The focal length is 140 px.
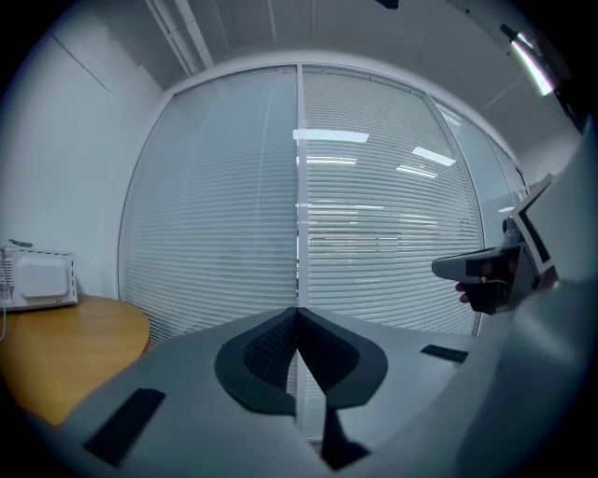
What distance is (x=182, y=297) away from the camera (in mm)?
434

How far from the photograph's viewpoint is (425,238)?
44.6 cm

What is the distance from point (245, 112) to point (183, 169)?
397mm

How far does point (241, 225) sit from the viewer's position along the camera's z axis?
460 millimetres

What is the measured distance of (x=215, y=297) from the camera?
434 mm

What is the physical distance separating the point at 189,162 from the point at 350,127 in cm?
73.4

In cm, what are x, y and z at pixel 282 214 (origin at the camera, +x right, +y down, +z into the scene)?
(-4.3, -8.6, 46.3)

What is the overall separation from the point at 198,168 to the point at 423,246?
97.0 centimetres

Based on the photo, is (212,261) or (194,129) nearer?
(212,261)

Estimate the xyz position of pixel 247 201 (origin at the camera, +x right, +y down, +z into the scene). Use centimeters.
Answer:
(-16.9, -13.6, 47.0)

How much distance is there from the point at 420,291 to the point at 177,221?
0.992m

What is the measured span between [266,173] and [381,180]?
0.438 m

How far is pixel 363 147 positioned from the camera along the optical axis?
1.610 feet

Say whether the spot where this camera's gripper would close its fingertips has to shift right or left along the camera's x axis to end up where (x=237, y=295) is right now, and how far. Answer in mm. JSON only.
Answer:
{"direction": "left", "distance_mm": 200}

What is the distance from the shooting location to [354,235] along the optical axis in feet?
1.475

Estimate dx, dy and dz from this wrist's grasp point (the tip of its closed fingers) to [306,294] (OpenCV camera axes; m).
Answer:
(0.028, 0.117, 0.312)

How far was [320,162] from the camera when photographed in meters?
0.481

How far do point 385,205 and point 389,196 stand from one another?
4.6cm

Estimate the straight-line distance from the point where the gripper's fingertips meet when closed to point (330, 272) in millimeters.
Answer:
345

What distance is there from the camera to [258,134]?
0.503 metres

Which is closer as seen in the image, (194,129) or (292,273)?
(292,273)

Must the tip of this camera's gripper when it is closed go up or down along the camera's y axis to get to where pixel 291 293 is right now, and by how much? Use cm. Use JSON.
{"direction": "down", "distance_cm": 11.8}

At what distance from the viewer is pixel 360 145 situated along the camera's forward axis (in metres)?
0.492

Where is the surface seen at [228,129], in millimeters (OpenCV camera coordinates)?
(-305, -507, 511)
